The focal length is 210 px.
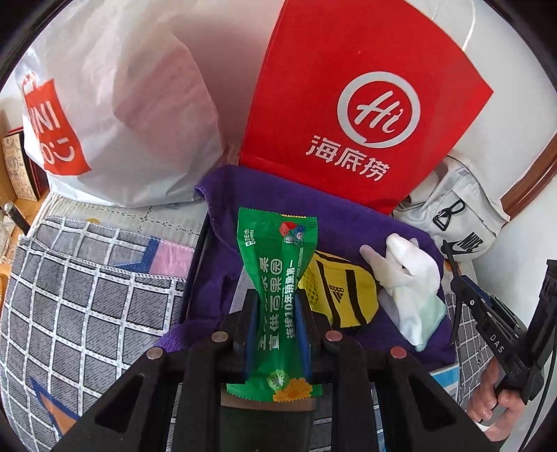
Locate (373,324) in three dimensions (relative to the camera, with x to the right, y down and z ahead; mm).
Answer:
(114, 96, 216)

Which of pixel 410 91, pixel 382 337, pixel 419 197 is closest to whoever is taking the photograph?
pixel 410 91

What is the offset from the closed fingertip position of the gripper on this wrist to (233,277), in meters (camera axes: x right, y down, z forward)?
(-0.037, -0.003, 0.054)

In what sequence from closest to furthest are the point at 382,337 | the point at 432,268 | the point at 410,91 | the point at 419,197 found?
the point at 410,91 → the point at 432,268 → the point at 382,337 → the point at 419,197

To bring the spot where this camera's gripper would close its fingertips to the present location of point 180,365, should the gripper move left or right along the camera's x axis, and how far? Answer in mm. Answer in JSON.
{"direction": "left", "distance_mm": 35}

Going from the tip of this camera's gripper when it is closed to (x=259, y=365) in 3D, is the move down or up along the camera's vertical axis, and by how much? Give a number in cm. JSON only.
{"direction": "down", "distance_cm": 2.6}

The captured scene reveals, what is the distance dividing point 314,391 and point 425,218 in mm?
312

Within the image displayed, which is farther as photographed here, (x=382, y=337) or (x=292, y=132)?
(x=382, y=337)

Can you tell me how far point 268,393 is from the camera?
0.085 metres

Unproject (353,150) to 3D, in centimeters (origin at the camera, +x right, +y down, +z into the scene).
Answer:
(8.1, -9.5, 19.6)

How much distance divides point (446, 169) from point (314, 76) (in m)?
0.232

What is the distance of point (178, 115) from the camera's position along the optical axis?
0.133 m

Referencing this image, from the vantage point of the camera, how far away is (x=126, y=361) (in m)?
0.130

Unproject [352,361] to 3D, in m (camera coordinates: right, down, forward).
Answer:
(0.026, 0.041, 0.062)

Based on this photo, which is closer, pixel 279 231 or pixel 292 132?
pixel 279 231

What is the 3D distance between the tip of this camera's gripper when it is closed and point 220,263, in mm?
75

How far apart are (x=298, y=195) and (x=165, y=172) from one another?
14.6 centimetres

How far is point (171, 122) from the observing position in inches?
5.20

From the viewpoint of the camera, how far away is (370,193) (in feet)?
0.806

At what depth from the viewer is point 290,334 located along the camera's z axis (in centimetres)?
10.1

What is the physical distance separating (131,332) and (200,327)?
2.73 inches

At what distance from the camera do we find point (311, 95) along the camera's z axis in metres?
0.153

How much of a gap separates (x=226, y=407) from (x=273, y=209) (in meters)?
0.199

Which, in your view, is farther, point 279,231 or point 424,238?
point 424,238

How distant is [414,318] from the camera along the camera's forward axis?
0.587 feet

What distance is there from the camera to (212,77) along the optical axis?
0.680 feet

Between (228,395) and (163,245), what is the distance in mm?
151
